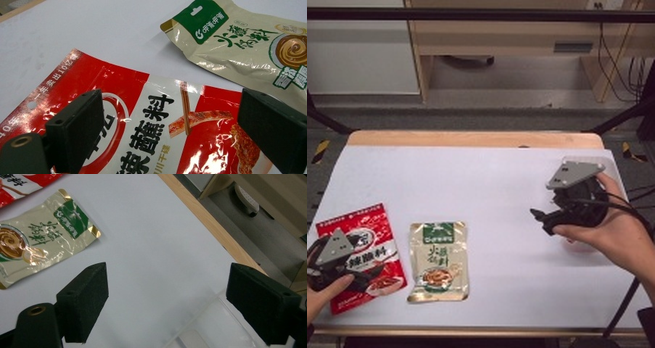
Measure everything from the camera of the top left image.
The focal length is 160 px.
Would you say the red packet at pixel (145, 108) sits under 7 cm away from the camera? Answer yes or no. no
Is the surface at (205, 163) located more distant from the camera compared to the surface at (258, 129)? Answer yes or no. yes
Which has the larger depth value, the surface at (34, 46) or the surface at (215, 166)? surface at (34, 46)
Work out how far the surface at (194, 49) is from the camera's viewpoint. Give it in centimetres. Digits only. 18.4
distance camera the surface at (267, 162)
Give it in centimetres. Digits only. 9.7
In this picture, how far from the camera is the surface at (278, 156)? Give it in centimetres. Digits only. 6.6
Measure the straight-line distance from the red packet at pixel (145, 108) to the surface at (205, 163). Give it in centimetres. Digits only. 6.8
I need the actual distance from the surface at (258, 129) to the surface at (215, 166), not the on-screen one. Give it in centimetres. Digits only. 4.5
